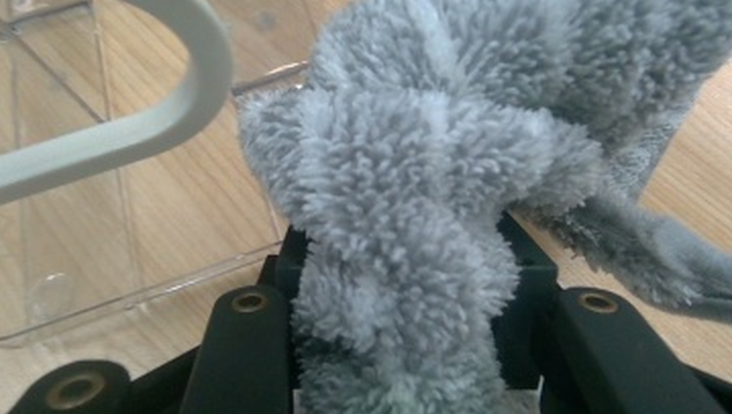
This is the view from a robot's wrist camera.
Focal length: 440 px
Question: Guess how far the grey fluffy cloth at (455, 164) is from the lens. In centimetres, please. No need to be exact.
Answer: It's 7 cm away.

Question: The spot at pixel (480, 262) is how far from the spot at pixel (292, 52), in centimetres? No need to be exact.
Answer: I get 16 cm.

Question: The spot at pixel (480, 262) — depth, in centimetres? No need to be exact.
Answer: The depth is 7 cm.

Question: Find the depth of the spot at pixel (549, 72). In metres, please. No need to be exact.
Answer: The depth is 0.07 m.

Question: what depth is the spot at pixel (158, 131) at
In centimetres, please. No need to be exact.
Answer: Close to 8 cm.

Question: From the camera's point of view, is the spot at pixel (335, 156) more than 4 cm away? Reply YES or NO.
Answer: YES.

